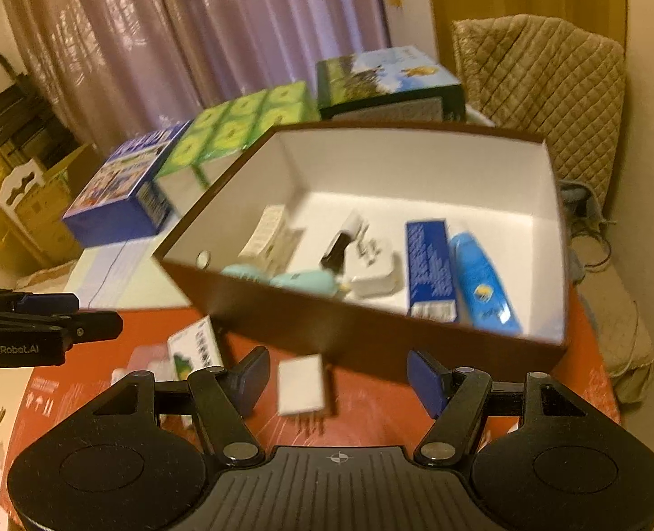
The estimated depth of the small white box at (302, 390) from the camera is 26.9cm.
The estimated depth of the blue carton at (428, 268) from the camera is 26.8cm.
The estimated depth of the white plug at (374, 268) from the camera is 32.7cm.
The estimated depth of the blue bottle at (484, 282) from the camera is 29.9cm.
The estimated depth of the surface at (450, 289) from the camera is 24.9cm.
The estimated depth of the surface at (59, 173) from the camera is 91.2cm.
From the camera's viewpoint, the closer of the surface at (541, 260) and the surface at (133, 261) is the surface at (541, 260).
The estimated distance from the white plug at (374, 268) to the small white box at (302, 390) is 13.5cm.
